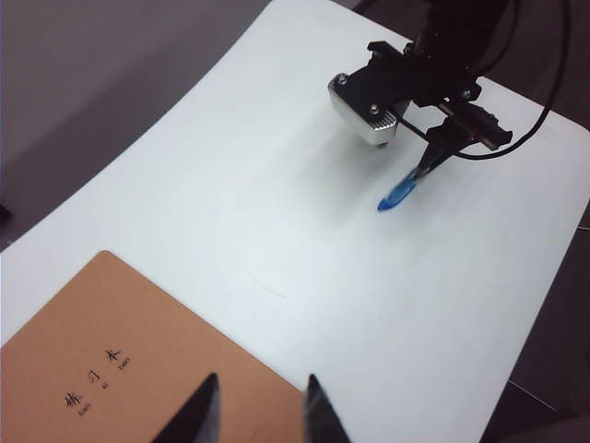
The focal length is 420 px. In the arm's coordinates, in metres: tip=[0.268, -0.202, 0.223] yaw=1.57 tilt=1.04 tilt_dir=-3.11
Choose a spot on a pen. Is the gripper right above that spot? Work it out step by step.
Pen: at (404, 191)
Spot straight below the gripper: below the image
Offset right in the image ≈ 0.101 m
Offset up in the image ≈ 0.240 m
Image right, in the arm's axes = (cos(yaw), sin(yaw)) = (cos(1.57), sin(1.57)) = (0.001, 1.000)
Image up, in the arm's axes = (-sin(yaw), cos(yaw)) = (-1.000, 0.001)
Move = offset right × image right + offset up × image up = 0.101 × (0.001, 1.000) + 0.240 × (-1.000, 0.001) = (-0.240, 0.101) m
Target = tip + move = (0.268, -0.202) + (-0.240, 0.101) = (0.028, -0.101) m
Distance to move = √((-0.240)² + 0.101²) = 0.260 m
Lined up (within 0.02 m)? 0.260 ≥ 0.02, so no
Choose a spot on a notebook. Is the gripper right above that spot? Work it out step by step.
Notebook: at (112, 360)
Spot straight below the gripper: below the image
Offset right in the image ≈ -0.163 m
Offset up in the image ≈ 0.063 m
Image right, in the arm's axes = (cos(yaw), sin(yaw)) = (cos(1.57), sin(1.57)) = (0.001, 1.000)
Image up, in the arm's axes = (-sin(yaw), cos(yaw)) = (-1.000, 0.001)
Move = offset right × image right + offset up × image up = -0.163 × (0.001, 1.000) + 0.063 × (-1.000, 0.001) = (-0.063, -0.163) m
Target = tip + move = (0.268, -0.202) + (-0.063, -0.163) = (0.205, -0.365) m
Distance to move = √((-0.063)² + (-0.163)²) = 0.175 m
Lined up (within 0.02 m)? 0.175 ≥ 0.02, so no
